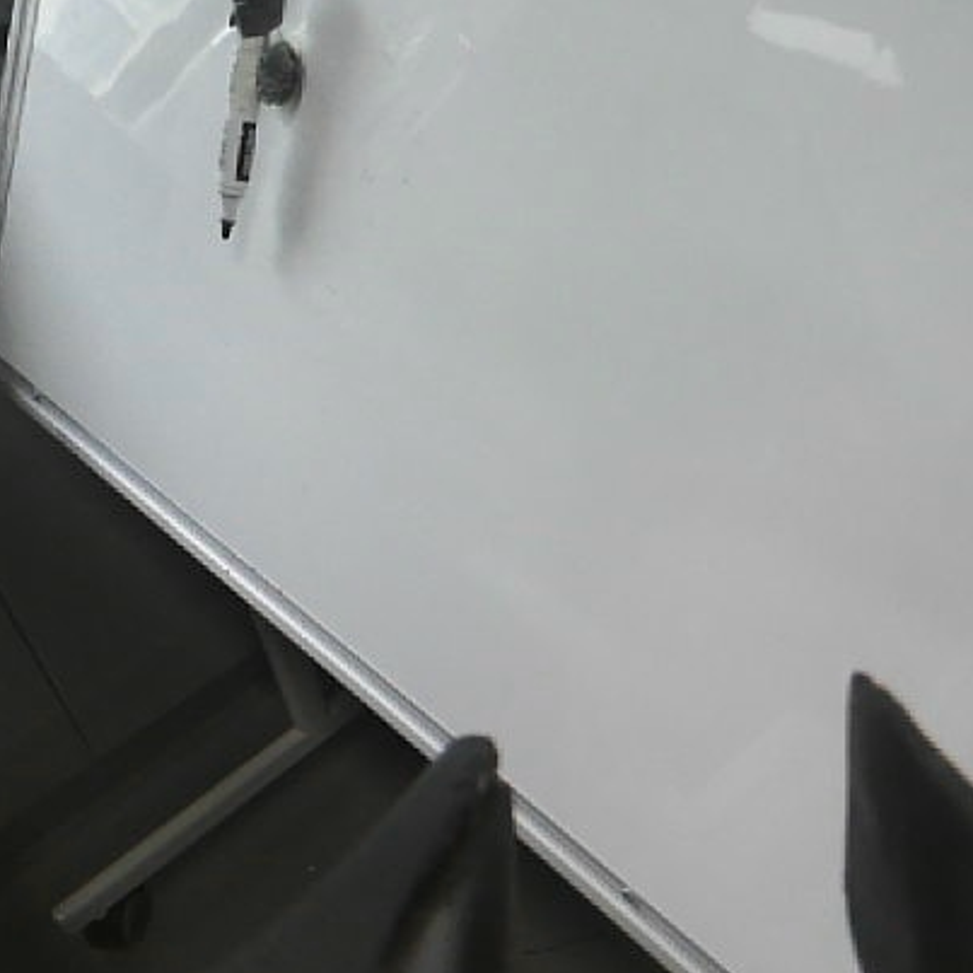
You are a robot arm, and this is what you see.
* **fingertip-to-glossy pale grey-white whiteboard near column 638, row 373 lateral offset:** Left by 14 mm
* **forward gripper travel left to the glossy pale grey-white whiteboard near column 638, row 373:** 351 mm
